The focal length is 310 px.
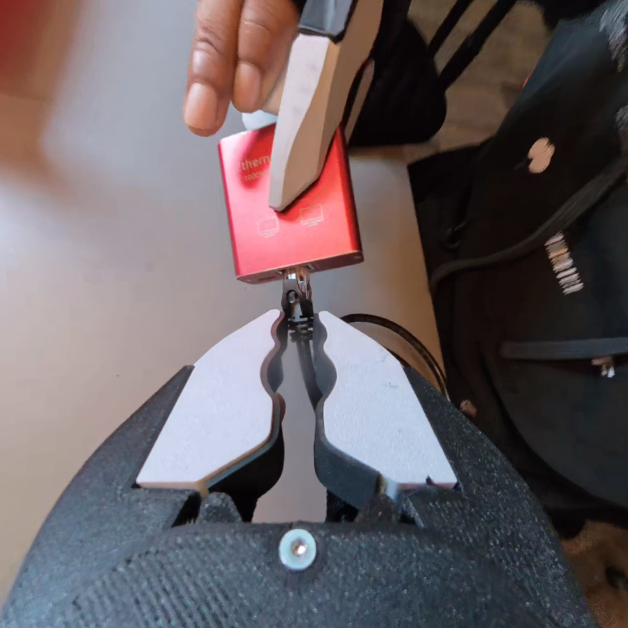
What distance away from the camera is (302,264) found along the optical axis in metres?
0.135

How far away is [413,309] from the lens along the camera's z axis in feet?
0.884

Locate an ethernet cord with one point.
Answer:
[296,307]

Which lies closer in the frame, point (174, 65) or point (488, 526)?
point (488, 526)

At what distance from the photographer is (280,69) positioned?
125 millimetres

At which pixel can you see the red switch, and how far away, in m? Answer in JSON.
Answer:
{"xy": [290, 224], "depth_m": 0.136}

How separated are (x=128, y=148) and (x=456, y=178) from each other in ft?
0.867

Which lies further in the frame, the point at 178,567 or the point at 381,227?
the point at 381,227

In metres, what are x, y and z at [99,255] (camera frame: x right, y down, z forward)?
(-0.136, -0.035, 0.195)

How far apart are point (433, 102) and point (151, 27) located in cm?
23.8

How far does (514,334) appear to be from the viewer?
235 mm

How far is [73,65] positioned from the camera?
21.7cm

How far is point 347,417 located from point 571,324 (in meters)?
0.213

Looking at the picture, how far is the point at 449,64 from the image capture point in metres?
0.624

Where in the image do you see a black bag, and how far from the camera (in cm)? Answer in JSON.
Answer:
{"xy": [573, 244], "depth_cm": 22.0}

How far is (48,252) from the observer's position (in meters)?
0.185

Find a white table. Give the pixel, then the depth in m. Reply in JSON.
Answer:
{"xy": [48, 285], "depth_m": 0.181}

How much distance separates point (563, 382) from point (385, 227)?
173mm

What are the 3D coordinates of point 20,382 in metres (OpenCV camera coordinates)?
(-0.164, 0.039, 0.165)

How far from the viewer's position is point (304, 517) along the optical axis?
20.0 centimetres

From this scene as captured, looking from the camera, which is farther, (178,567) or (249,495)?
(249,495)
